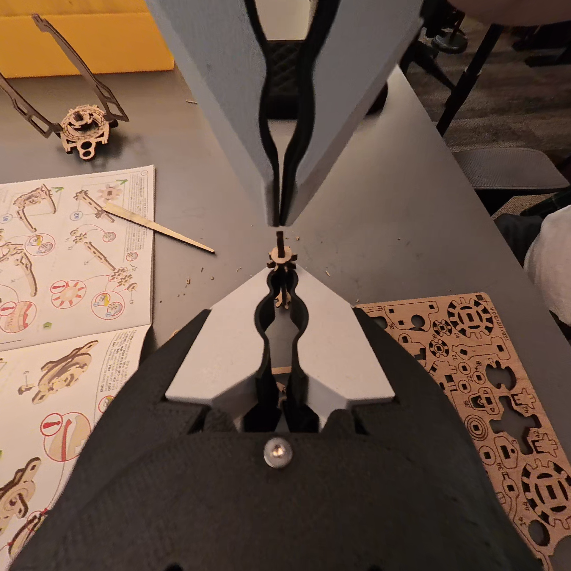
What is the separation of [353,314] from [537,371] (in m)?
0.161

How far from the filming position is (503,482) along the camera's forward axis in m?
0.131

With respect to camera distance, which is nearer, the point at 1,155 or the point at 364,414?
the point at 364,414

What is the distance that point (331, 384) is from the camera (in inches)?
2.67

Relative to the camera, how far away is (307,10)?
1.211 feet

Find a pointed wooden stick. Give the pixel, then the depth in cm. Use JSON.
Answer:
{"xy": [160, 230], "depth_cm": 19.1}

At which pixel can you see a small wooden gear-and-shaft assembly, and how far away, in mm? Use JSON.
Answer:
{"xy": [282, 259], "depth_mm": 114}

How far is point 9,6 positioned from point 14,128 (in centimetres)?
10.5

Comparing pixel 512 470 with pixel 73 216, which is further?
pixel 73 216

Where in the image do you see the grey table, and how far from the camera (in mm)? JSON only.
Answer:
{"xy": [364, 216], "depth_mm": 208}

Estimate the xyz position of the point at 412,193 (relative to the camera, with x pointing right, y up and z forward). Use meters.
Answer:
(0.116, 0.084, 0.220)

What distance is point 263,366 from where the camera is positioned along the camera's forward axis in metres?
0.073

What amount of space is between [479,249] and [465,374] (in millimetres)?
106

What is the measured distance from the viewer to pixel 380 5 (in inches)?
2.02

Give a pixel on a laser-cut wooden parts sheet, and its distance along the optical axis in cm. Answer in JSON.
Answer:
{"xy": [494, 386], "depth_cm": 15.0}

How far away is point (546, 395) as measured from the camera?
152 millimetres

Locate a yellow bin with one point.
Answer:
[77,40]

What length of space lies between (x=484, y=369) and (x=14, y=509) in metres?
0.264

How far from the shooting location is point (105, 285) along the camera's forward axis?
0.173m

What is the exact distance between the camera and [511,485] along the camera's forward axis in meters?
0.130

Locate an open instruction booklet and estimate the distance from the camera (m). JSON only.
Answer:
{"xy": [71, 262], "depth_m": 0.181}

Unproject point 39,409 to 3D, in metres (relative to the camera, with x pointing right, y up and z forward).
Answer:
(-0.131, -0.066, 0.127)
